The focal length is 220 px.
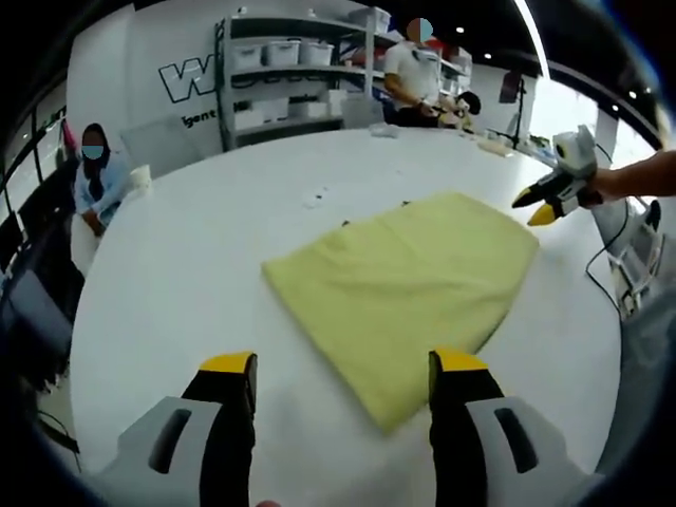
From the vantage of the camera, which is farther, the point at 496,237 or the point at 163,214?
the point at 163,214

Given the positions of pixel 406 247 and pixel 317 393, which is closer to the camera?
pixel 317 393

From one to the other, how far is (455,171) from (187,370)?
2.261ft

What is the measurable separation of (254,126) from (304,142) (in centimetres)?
126.1

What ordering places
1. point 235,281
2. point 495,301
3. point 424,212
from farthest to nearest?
point 424,212 → point 235,281 → point 495,301

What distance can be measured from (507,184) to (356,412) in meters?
0.707

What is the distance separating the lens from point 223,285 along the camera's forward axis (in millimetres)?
219

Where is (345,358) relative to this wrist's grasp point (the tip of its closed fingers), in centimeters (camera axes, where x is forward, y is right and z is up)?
(2.7, 0.5, -2.6)

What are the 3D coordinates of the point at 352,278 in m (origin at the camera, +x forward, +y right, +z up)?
(0.219, 0.010, -0.025)

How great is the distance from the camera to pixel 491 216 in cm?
31.1

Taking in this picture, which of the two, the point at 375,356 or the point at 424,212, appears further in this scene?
the point at 424,212

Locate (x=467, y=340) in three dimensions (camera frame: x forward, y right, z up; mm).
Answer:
(153, 103, -72)

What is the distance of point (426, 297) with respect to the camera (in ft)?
0.639

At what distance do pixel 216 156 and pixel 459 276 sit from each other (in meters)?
0.847

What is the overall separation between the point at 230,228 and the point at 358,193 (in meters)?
0.225

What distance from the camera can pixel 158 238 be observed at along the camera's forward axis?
0.289 m

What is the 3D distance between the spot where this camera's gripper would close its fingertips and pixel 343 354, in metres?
0.038

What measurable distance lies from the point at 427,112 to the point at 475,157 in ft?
2.177

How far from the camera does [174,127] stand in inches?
29.46

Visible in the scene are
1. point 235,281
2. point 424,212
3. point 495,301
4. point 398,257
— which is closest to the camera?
point 495,301

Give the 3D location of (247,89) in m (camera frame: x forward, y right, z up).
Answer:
(1.765, -1.009, 1.749)

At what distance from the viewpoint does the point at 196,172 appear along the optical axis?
1.803ft

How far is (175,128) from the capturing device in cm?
75.4

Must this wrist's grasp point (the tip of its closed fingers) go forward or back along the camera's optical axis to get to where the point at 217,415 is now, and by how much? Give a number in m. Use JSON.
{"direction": "back", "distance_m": 0.074}

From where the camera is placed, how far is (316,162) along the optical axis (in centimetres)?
54.4

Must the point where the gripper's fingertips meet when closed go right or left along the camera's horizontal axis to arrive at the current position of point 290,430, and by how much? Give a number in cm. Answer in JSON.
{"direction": "left", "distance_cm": 3.3}

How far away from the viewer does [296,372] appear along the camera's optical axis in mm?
154
